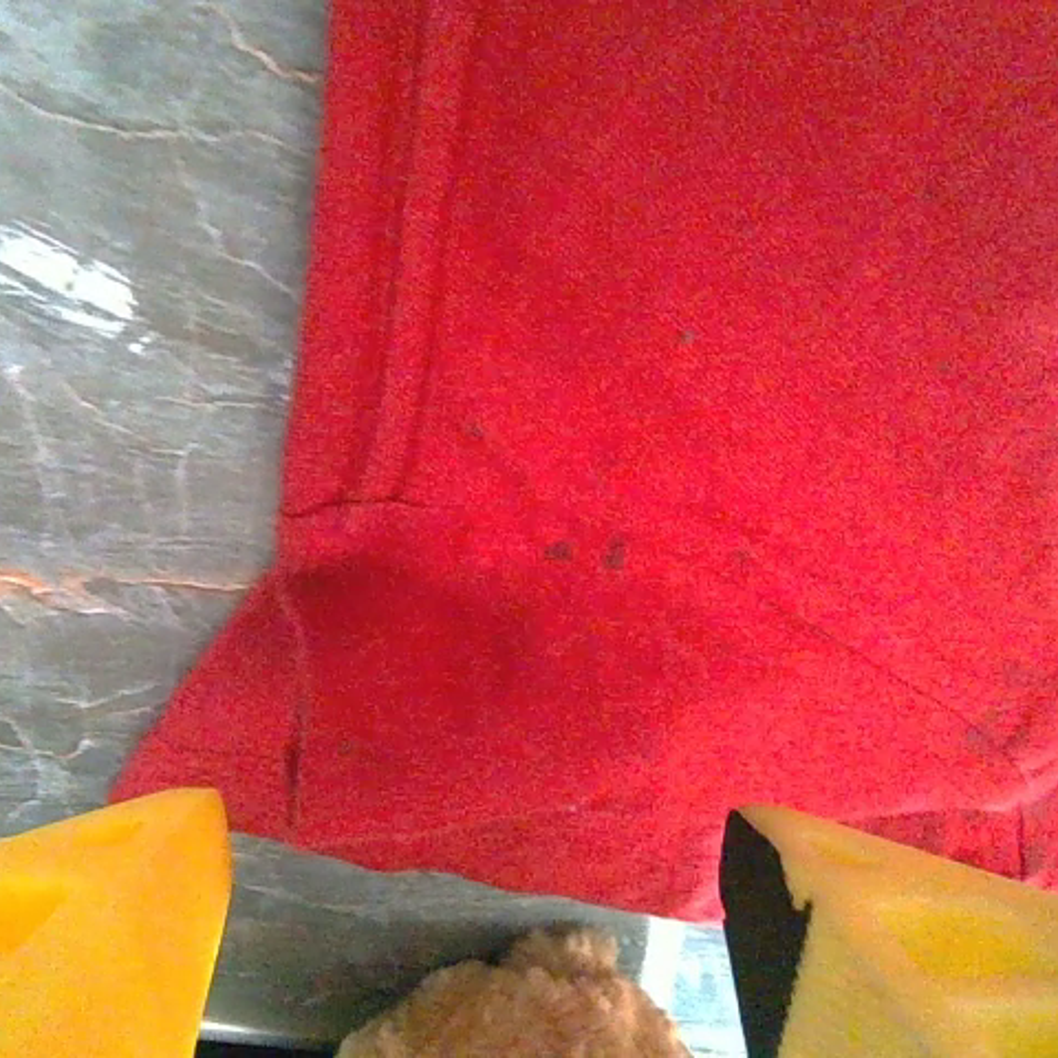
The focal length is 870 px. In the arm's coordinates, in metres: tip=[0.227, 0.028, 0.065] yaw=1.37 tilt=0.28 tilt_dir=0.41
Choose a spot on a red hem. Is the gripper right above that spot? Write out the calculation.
Red hem: at (433, 772)
Where the gripper would land: (418, 544)
Error right in the image ≈ -0.001 m
Error up in the image ≈ -0.044 m
Image right, in the arm's axes = (cos(yaw), sin(yaw)) = (cos(1.37), sin(1.37)) = (0.199, 0.980)
Image up, in the arm's axes = (-sin(yaw), cos(yaw)) = (-0.980, 0.199)
Move = error right × image right + error up × image up = -0.001 × (0.199, 0.980) + (-0.044) × (-0.980, 0.199) = (0.043, -0.010) m
Target = tip + move = (0.227, 0.028) + (0.043, -0.010) = (0.270, 0.018) m
Length of the move = √(0.043² + (-0.010)²) = 0.044 m
Lined up (within 0.02 m)? 0.044 ≥ 0.02, so no
